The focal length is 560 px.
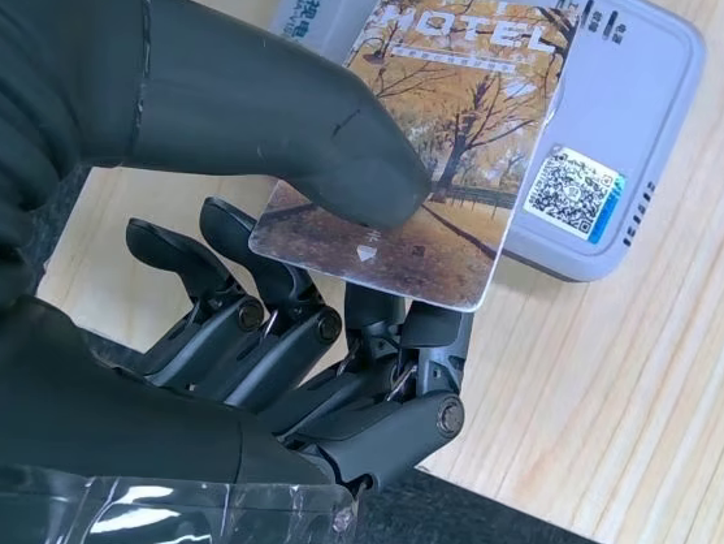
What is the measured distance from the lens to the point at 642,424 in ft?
0.624

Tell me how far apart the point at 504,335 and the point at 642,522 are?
0.280 ft

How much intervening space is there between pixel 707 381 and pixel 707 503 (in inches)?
1.74

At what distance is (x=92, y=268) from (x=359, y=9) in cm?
12.5

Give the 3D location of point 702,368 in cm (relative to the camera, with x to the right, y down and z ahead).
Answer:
(12.3, 3.5, 19.0)

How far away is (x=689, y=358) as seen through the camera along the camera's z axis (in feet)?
0.624

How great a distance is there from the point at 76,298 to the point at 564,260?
16.6cm

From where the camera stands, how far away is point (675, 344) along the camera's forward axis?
0.190 metres

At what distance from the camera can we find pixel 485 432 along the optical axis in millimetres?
193

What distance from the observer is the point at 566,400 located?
0.192 m

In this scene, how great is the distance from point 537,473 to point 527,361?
40 millimetres

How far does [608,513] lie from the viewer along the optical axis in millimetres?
190

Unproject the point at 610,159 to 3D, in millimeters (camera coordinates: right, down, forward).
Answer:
(76, -34, 166)

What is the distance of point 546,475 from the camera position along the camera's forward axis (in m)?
0.192

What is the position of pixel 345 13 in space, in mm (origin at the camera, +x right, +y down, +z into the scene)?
(-5, -78, 172)

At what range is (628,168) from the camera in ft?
0.543

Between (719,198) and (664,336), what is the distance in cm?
5.4

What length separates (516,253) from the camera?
0.571ft
